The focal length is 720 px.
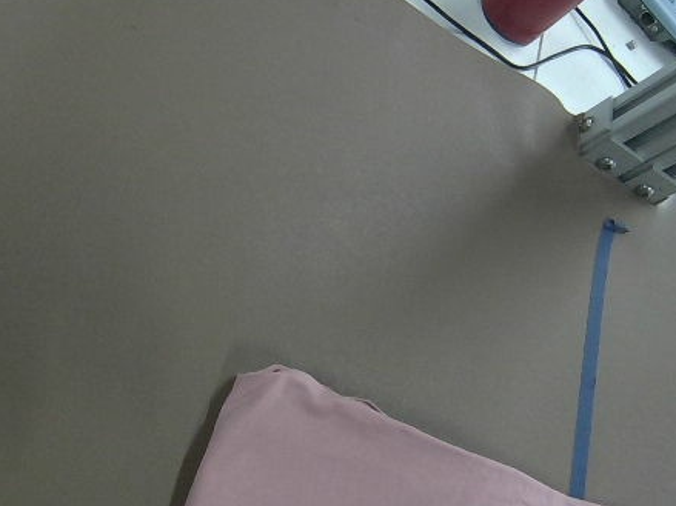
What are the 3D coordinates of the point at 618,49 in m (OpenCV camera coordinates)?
(0.263, -0.191, 0.703)

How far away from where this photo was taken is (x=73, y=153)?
0.279 metres

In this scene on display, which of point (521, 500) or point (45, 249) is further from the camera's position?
point (521, 500)

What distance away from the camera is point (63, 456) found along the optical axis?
236 mm

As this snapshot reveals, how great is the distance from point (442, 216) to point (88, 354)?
0.627 feet

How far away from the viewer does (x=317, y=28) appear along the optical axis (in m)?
0.369

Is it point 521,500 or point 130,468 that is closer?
point 130,468

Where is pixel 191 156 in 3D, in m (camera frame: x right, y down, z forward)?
(-0.063, -0.042, 0.306)

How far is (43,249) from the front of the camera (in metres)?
0.259

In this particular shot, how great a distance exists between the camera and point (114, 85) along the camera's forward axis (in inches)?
11.76

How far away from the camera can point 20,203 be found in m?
0.261

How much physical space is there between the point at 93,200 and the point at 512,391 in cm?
21.3

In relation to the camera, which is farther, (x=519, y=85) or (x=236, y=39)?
(x=519, y=85)

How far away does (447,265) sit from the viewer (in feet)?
1.175

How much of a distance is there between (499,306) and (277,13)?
0.184 metres

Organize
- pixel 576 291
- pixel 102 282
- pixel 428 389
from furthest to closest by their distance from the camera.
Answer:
pixel 576 291 → pixel 428 389 → pixel 102 282

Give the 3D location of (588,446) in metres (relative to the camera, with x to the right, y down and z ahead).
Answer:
(0.125, 0.097, 0.362)

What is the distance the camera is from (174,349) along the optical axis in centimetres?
27.0

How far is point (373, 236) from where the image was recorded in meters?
0.341

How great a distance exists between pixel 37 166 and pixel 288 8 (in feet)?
0.519

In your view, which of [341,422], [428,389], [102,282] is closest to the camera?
[102,282]

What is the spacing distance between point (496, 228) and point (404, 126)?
0.072 meters

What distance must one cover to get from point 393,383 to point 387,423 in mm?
19
